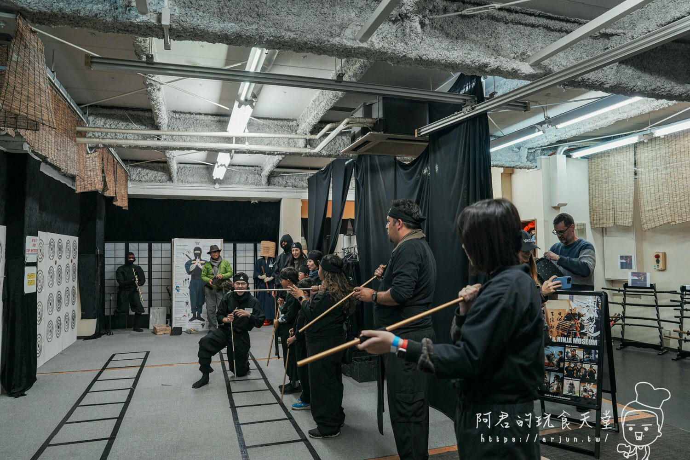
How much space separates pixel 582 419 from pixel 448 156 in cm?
222

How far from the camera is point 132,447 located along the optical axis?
3246 mm

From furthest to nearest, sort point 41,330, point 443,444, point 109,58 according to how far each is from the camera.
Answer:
point 41,330, point 443,444, point 109,58

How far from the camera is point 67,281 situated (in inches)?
270

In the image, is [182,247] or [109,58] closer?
[109,58]

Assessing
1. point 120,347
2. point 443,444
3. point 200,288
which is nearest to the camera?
point 443,444

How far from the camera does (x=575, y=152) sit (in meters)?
6.91

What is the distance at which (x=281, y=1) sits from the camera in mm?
2420

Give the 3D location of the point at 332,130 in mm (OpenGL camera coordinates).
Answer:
(-143, 1161, -5344)

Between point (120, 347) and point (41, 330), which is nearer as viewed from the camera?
point (41, 330)

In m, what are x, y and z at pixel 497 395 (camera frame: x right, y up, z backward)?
(0.46, -0.50, -1.38)

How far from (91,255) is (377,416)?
20.8 ft

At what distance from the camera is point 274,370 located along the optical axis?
5.49 m

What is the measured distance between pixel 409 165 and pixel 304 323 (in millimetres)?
1810

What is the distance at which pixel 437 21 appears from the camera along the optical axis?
107 inches

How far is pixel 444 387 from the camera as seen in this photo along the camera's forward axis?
3729 millimetres

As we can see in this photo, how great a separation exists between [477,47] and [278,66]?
201cm

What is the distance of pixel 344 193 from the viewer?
5.80 metres

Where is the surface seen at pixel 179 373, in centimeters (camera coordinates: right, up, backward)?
(-194, -167, -533)

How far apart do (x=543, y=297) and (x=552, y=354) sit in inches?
20.3

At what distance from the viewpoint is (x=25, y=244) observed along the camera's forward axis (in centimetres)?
489

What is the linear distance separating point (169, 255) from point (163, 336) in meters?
2.21

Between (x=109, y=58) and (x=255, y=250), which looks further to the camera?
(x=255, y=250)
